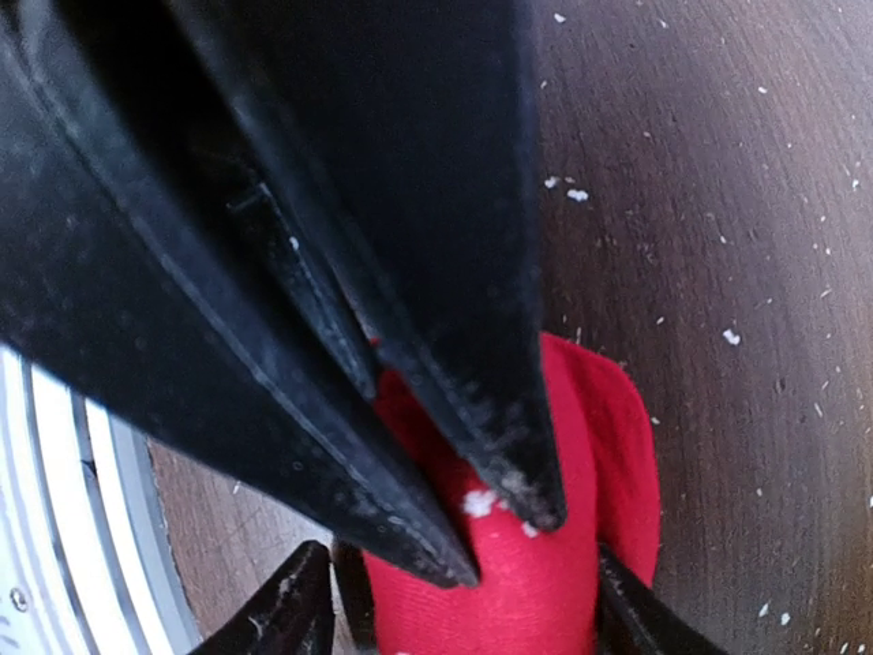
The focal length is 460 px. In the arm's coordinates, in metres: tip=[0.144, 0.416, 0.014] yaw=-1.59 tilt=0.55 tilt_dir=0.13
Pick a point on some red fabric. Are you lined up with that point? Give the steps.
Red fabric: at (532, 606)
Spot straight below the gripper: (450, 573)
Error right in the image ~ 0.016 m
Error up in the image ~ 0.008 m (measured parallel to the ground, though from here the point appears below the landing spot)
Image right, in the arm's axes = (cos(yaw), sin(yaw)) = (cos(-1.59), sin(-1.59)) = (-0.019, -1.000)
Image up, in the arm's axes = (-sin(yaw), cos(yaw)) = (1.000, -0.019)
Move = error right * image right + error up * image up = 0.016 * (-0.019, -1.000) + 0.008 * (1.000, -0.019) = (0.008, -0.016) m
Target = tip + move = (0.144, 0.416) + (0.008, -0.016) = (0.152, 0.400) m
Length of the move = sqrt(0.008**2 + (-0.016)**2) = 0.018 m
Lined up (within 0.02 m)? 0.018 < 0.02, so yes
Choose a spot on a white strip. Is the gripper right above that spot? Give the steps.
White strip: at (59, 444)
Spot straight below the gripper: (450, 573)
Error right in the image ~ -0.127 m
Error up in the image ~ 0.021 m
Image right, in the arm's axes = (cos(yaw), sin(yaw)) = (cos(-1.59), sin(-1.59)) = (-0.019, -1.000)
Image up, in the arm's axes = (-sin(yaw), cos(yaw)) = (1.000, -0.019)
Move = error right * image right + error up * image up = -0.127 * (-0.019, -1.000) + 0.021 * (1.000, -0.019) = (0.023, 0.127) m
Target = tip + move = (0.144, 0.416) + (0.023, 0.127) = (0.167, 0.543) m
Length of the move = sqrt(0.023**2 + 0.127**2) = 0.129 m
Lined up (within 0.02 m)? 0.129 >= 0.02, so no
